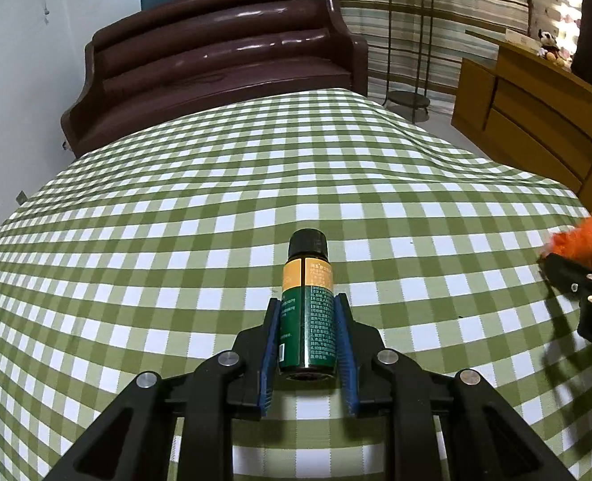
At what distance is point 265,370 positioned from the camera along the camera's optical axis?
0.240 feet

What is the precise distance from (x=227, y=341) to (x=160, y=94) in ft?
5.645

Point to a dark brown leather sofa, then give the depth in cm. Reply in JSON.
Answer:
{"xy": [222, 54], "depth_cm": 141.7}

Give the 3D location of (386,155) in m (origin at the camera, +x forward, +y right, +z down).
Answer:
(0.256, 0.091, -0.086)

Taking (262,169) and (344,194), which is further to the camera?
(262,169)

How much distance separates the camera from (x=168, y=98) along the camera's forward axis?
126.2cm

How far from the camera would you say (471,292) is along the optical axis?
0.134 m

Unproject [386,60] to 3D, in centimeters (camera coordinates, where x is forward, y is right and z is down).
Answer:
(150.7, 60.9, -123.2)

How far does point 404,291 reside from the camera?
0.141 meters

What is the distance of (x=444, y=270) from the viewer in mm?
145

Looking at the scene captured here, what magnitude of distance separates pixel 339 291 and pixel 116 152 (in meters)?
0.401

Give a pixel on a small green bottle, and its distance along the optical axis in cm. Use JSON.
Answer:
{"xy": [306, 313], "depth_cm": 10.3}

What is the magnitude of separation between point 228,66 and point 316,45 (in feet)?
1.933

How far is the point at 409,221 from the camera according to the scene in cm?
16.8

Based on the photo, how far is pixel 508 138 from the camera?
1016 millimetres

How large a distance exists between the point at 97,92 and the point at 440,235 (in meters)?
2.143

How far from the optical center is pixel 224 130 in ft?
1.071

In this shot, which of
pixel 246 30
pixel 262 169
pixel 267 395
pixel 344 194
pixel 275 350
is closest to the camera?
pixel 267 395

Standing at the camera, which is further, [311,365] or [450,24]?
[450,24]
